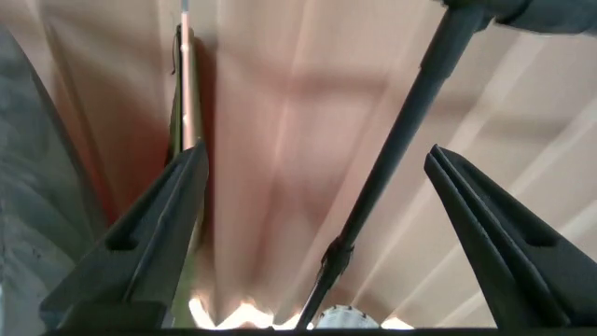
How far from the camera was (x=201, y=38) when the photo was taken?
1.421ft

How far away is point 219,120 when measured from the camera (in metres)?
0.55

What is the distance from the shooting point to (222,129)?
55.8 cm

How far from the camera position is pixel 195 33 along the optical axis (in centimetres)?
42.3

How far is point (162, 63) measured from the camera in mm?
431
